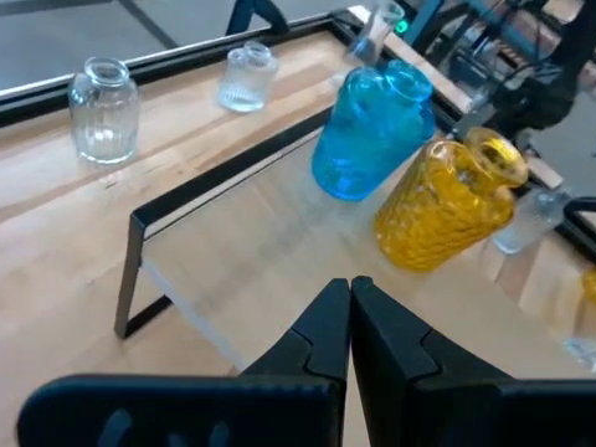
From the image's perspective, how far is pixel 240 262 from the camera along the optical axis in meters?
0.247

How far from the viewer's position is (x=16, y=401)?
0.289 metres

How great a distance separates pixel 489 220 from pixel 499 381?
228mm

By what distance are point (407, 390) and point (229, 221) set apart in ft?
0.690

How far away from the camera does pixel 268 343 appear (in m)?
0.225

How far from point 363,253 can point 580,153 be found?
2.894 metres

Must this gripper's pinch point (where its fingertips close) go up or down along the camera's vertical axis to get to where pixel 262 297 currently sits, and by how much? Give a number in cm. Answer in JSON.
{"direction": "down", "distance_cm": 2.4}

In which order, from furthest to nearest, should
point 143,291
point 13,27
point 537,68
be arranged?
point 13,27, point 537,68, point 143,291

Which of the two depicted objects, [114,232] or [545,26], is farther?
[545,26]

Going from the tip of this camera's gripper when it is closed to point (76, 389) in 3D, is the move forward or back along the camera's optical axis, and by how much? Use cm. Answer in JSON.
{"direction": "back", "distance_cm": 7.4}

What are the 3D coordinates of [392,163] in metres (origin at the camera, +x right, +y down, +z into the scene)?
(0.066, -0.042, 0.277)

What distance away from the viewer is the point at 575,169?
2490 millimetres

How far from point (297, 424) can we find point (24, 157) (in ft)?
1.478

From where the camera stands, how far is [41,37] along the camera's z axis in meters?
1.650

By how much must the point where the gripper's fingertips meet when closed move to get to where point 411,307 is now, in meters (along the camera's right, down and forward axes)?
(0.064, 0.039, 0.168)

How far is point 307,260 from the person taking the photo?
0.267 m

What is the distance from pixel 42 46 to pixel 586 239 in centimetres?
192.9

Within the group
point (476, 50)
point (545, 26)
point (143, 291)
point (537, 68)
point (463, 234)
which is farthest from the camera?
point (476, 50)

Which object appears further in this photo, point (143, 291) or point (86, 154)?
point (86, 154)

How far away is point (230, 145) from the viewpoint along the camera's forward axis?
0.505m

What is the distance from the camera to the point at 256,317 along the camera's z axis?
231mm

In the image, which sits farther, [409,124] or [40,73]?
[40,73]

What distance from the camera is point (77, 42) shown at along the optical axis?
5.606ft

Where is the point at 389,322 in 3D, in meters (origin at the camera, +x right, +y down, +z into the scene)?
(0.018, 0.019, 0.076)

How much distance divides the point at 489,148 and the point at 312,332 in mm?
224

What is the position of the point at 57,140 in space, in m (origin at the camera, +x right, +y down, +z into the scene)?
(-0.243, -0.084, 0.417)

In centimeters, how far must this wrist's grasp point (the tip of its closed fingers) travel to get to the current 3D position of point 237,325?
13.0
